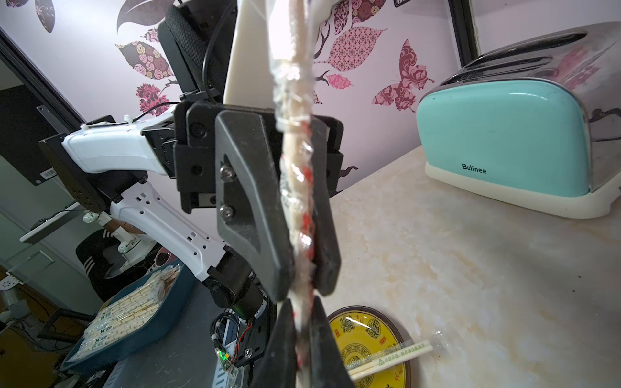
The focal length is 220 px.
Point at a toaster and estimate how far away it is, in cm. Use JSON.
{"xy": [518, 123], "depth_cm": 28.9}
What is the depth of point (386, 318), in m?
0.317
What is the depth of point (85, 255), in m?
1.373
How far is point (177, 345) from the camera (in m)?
0.524
